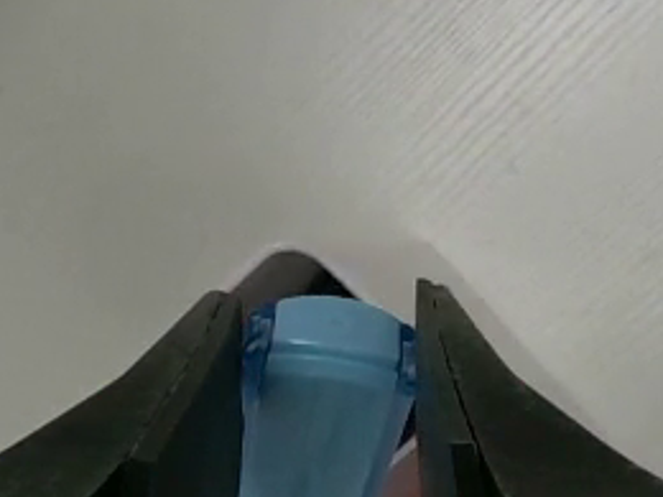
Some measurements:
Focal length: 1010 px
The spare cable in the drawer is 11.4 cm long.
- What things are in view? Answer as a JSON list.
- ["light blue object", "two dark gripper fingers", "dark rounded object", "pale surface"]
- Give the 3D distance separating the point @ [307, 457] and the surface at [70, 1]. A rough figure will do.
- 25 centimeters
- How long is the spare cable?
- 11.4 cm
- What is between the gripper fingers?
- A light blue object
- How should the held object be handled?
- Keep a steady, gentle grip on both sides so it doesn't slip or get crushed.
